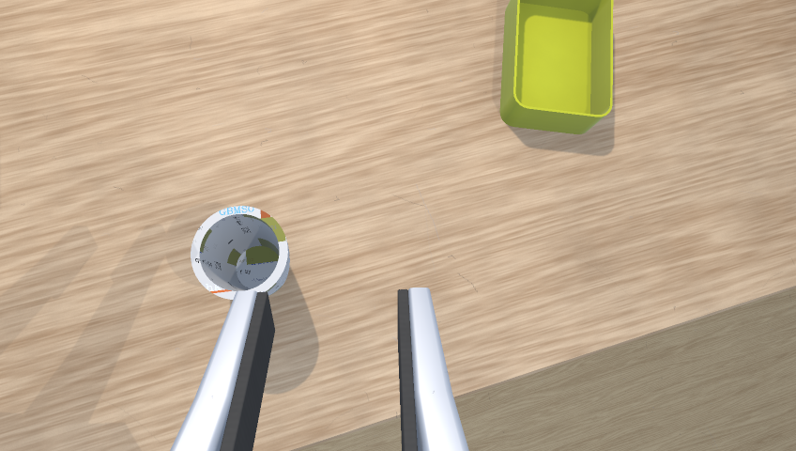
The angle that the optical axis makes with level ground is 77 degrees.
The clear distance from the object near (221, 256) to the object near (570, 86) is 7.5in.
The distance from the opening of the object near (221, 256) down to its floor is 2.9in.
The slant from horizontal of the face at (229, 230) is 86 degrees.
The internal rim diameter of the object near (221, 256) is 1.7in.
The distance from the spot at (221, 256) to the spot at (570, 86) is 11.6in.
